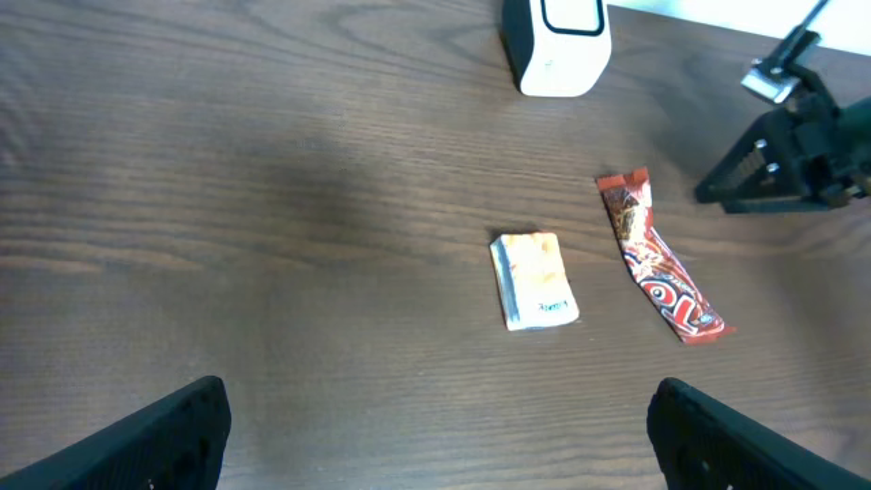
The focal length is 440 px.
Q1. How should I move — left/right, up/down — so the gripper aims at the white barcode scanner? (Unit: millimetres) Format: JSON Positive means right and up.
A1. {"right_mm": 107, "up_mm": 73}

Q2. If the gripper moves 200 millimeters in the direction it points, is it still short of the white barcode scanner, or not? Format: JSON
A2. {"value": true}

